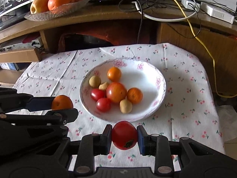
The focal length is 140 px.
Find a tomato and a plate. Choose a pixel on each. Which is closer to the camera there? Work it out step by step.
Tomato: pixel (124, 135), depth: about 12.9 cm
Plate: pixel (157, 95), depth: about 27.9 cm
Comparison: 12.9 < 27.9
Closer to the camera: tomato
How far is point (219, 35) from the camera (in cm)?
32.2
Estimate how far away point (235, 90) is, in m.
0.431
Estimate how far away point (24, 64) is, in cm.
65.0
